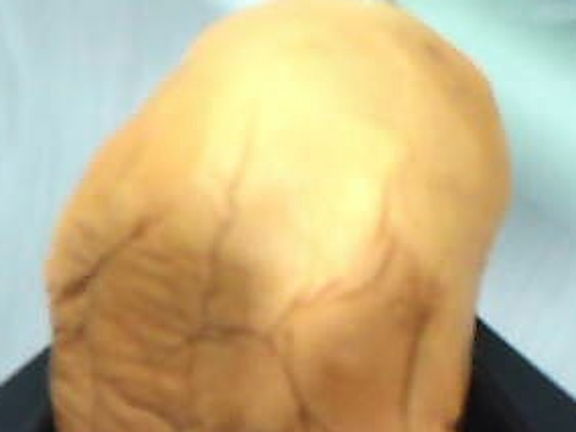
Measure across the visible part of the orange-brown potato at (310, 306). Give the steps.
True size ≈ 4.1 cm
Opposite edges: (51, 306), (473, 306)
Apparent size = 473 - 51 = 422 px
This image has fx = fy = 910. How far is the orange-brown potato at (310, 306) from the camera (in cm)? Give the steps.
Depth = focal length × true size / apparent size = 910 × 4.1 / 422 = 8.8 cm
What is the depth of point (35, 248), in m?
0.250
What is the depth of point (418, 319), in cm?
8.4
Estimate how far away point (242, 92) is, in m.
0.085
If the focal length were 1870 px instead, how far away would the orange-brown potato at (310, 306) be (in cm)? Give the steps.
Depth = focal length × true size / apparent size = 1870 × 4.1 / 422 = 18.2 cm
